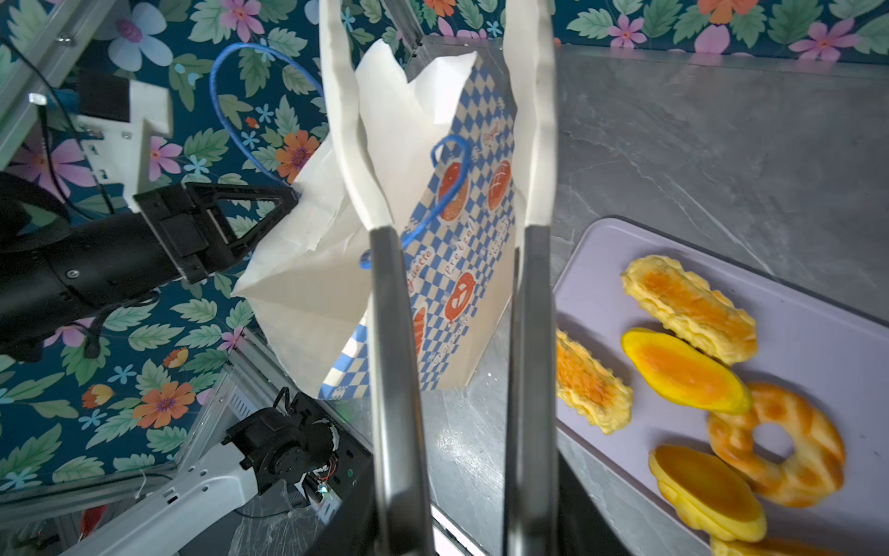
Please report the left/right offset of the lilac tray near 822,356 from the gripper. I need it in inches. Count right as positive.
15.0
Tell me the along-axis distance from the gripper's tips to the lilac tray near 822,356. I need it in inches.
7.5
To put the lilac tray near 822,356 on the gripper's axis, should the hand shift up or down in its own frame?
down
